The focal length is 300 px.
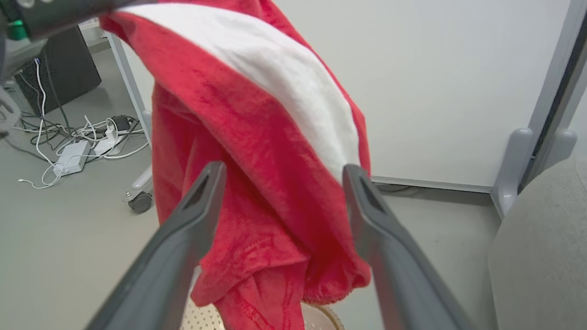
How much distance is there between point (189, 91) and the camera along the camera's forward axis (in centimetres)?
10.4

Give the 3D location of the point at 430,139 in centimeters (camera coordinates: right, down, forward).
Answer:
(31.4, -5.8, 67.8)

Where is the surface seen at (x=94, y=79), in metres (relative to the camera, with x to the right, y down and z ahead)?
(-1.317, -0.569, 1.871)

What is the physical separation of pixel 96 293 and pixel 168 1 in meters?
0.759

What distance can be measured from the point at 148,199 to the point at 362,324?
65.6 cm

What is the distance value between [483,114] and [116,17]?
2.258ft

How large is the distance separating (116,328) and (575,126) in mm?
805

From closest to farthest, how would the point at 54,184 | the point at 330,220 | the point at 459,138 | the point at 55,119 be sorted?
the point at 330,220 → the point at 459,138 → the point at 54,184 → the point at 55,119

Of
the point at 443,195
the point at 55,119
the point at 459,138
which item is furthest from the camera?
the point at 55,119

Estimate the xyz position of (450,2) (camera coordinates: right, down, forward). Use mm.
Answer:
(279, -290, 511)

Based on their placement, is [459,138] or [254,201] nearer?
[254,201]

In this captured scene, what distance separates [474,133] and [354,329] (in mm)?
476

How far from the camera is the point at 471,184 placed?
722 millimetres

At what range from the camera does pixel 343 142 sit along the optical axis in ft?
0.423

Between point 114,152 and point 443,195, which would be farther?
point 114,152

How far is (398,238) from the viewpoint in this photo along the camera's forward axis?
7.6 cm

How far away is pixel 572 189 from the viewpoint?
343 millimetres

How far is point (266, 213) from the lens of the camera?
0.146 m

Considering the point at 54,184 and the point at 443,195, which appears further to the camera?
the point at 54,184

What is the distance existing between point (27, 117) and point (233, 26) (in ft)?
6.456

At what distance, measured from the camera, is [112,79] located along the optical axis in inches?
77.58

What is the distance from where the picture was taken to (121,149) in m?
1.159

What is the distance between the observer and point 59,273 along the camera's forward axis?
702mm
